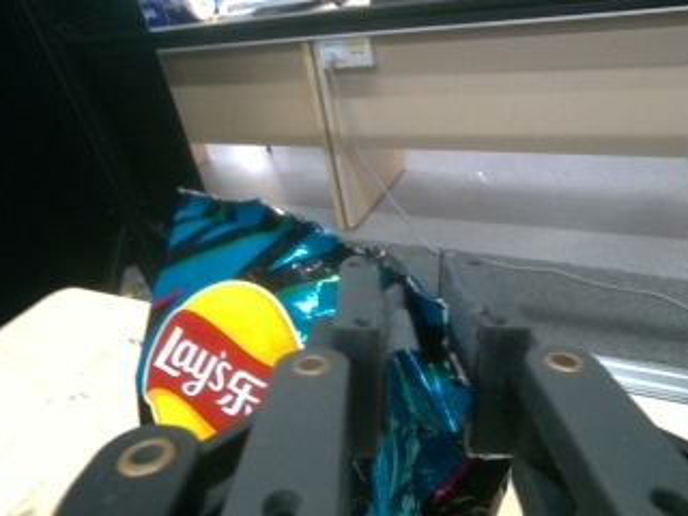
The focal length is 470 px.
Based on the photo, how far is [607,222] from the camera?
1.528 meters

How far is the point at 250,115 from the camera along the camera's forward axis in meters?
1.625

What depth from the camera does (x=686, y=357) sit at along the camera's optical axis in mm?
1053

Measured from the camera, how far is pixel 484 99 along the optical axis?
4.171 feet

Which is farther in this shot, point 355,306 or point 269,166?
point 269,166

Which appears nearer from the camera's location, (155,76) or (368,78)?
(155,76)

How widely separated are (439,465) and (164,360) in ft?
0.268

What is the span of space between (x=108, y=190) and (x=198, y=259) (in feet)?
4.293

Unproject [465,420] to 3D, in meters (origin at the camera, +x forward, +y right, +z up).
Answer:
(0.078, 0.021, -0.028)

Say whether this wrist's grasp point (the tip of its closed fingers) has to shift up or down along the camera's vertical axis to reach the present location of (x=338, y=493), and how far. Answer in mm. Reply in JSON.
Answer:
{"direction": "down", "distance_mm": 17}

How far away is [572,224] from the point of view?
61.27 inches

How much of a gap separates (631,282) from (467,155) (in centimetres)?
103.8

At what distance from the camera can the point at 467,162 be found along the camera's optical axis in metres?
2.073

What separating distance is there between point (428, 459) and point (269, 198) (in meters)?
2.012

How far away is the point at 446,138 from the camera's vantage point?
1388mm

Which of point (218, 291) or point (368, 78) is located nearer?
point (218, 291)

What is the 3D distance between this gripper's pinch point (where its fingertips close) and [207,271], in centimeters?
6.7

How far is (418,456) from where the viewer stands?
8.4cm

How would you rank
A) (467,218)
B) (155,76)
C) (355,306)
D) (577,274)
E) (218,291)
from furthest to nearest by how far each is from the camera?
(467,218), (577,274), (155,76), (218,291), (355,306)

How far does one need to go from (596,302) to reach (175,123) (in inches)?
46.97

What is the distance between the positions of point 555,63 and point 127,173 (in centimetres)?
116.5

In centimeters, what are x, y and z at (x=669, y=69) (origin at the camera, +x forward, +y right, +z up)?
(105.3, 76.5, 44.2)

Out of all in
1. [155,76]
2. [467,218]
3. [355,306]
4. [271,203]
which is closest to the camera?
[355,306]

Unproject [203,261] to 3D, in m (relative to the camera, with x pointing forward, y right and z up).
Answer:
(0.155, -0.046, -0.001)

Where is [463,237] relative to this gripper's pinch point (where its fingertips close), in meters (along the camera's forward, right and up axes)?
(1.494, 0.401, 0.078)

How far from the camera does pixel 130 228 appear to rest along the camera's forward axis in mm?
1374

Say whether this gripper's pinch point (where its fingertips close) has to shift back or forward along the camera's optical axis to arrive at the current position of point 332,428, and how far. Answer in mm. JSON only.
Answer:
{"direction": "back", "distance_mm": 57}
